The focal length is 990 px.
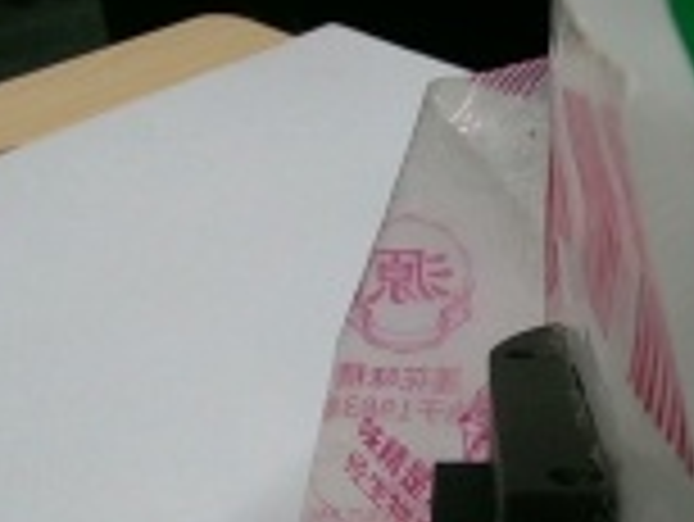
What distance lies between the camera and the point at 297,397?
375 millimetres

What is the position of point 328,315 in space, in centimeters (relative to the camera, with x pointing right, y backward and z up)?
(-0.6, -41.7, -2.3)

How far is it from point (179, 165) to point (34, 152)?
0.227ft

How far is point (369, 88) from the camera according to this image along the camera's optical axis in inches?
23.84

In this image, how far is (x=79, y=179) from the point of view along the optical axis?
19.41 inches

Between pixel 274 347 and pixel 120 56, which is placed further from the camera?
pixel 120 56

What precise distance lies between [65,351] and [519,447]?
0.32 m

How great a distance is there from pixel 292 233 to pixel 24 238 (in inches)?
4.50

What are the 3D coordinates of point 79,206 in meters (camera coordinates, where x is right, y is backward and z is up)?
(-0.119, -0.473, 0.024)

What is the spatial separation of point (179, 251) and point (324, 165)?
107mm

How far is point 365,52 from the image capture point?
2.138 ft

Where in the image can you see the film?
(659, 256)

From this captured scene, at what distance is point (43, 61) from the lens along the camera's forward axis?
89.23 inches

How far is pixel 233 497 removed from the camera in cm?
33.1

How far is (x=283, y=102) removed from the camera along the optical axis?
580mm

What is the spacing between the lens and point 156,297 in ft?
1.38
